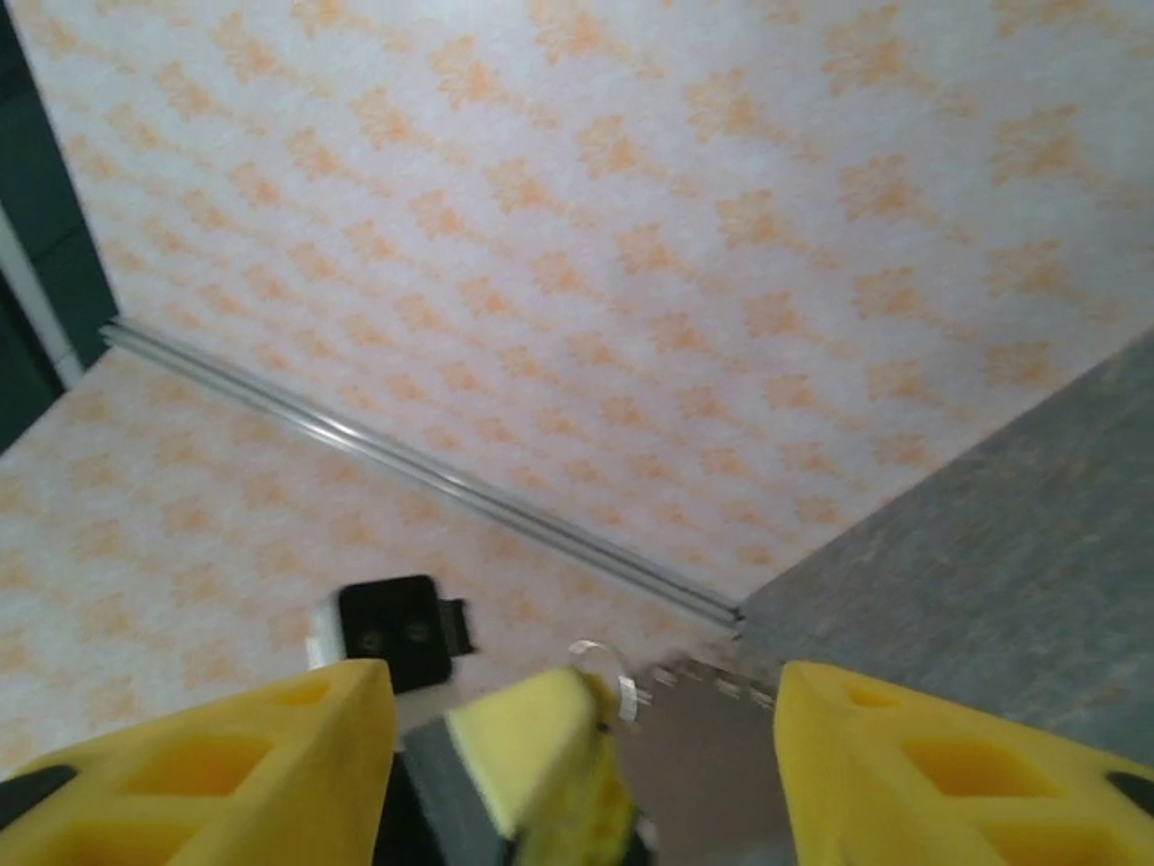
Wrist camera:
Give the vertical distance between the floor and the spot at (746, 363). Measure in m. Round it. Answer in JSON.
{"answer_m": 0.21}
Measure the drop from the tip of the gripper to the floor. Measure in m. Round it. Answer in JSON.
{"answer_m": 0.35}
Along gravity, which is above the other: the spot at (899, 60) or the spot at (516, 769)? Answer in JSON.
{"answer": "spot at (516, 769)"}
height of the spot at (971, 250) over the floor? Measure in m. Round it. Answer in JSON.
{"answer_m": 0.14}
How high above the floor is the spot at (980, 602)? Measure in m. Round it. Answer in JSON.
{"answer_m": 0.00}
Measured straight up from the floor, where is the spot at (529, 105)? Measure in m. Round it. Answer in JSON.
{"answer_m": 0.47}
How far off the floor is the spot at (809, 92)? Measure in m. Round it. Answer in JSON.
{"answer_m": 0.30}
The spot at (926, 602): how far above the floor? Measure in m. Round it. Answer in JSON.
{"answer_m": 0.00}
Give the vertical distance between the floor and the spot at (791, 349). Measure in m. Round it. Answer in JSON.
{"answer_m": 0.19}
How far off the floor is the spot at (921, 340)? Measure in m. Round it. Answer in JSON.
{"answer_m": 0.11}
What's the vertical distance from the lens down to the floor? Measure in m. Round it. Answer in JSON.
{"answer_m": 0.37}
